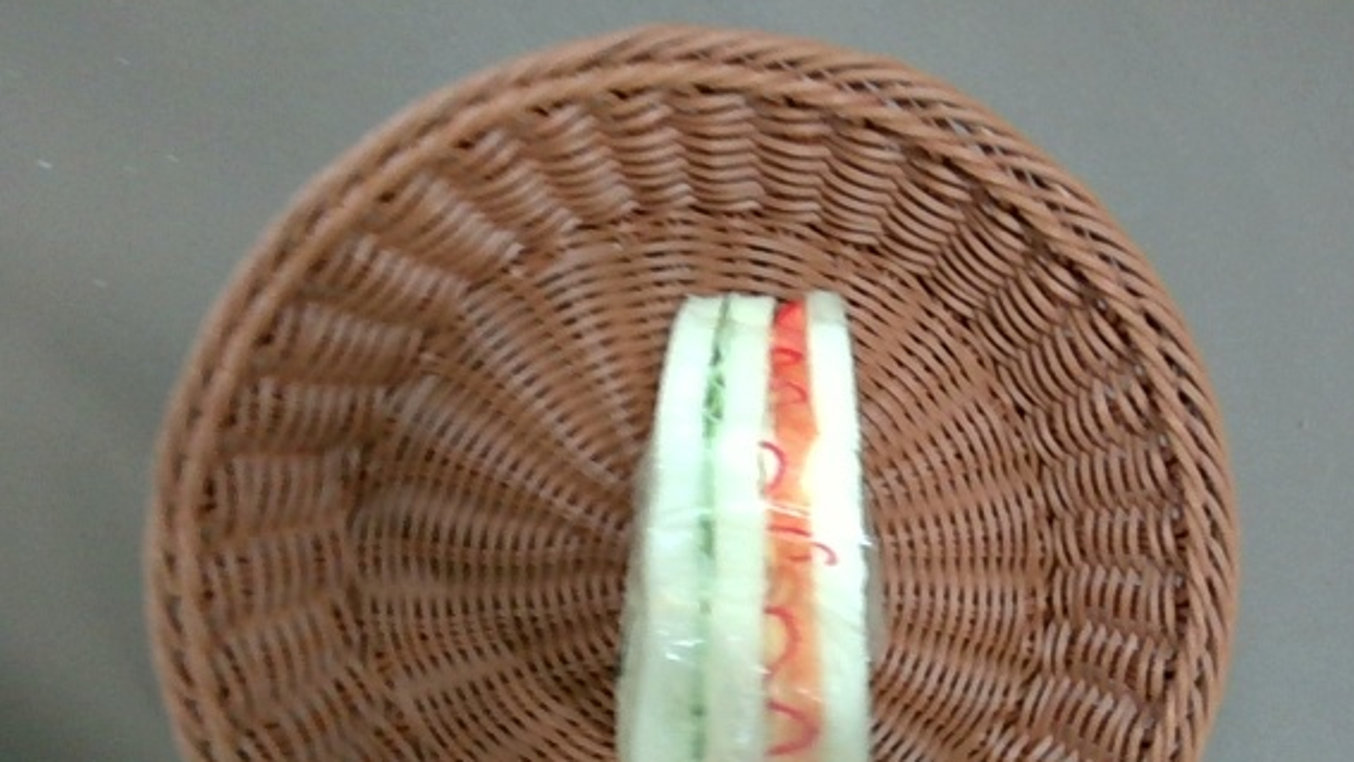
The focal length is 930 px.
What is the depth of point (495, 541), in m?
0.28
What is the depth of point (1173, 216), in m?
0.30
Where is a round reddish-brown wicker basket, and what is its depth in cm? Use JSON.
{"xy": [359, 466], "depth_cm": 27.8}
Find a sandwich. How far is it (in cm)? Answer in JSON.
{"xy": [753, 574], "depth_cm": 20.3}
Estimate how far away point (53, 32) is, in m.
0.27
